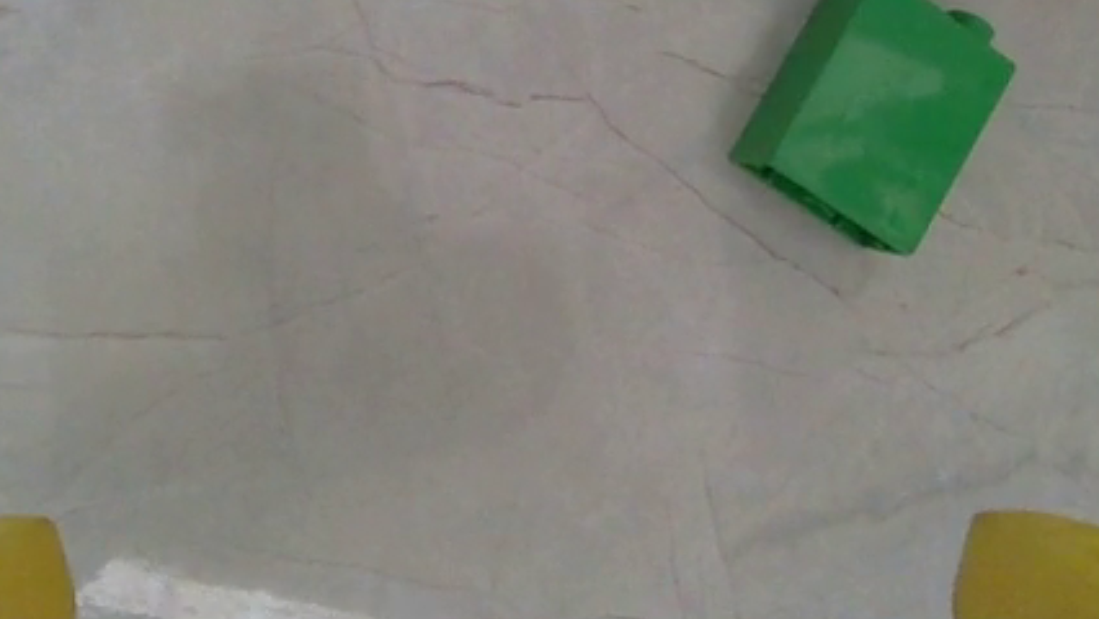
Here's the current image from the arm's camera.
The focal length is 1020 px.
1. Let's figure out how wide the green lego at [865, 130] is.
Approximately 34 mm.
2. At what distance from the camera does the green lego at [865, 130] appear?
Approximately 166 mm.
